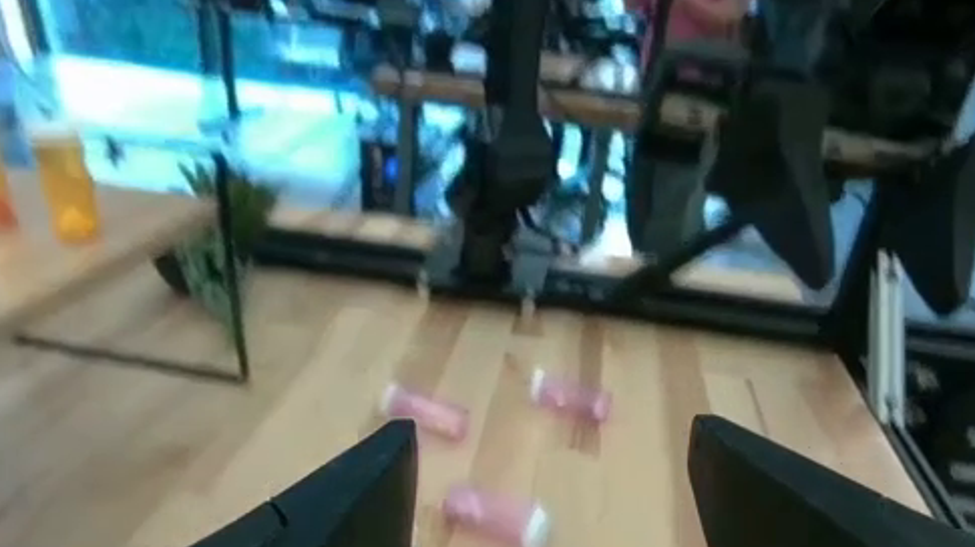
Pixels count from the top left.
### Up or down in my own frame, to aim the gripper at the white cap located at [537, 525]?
Down

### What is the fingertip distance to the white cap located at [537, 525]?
Roughly 28.2 centimetres

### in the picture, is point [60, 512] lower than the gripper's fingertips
Yes

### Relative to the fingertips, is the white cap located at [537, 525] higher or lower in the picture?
Lower

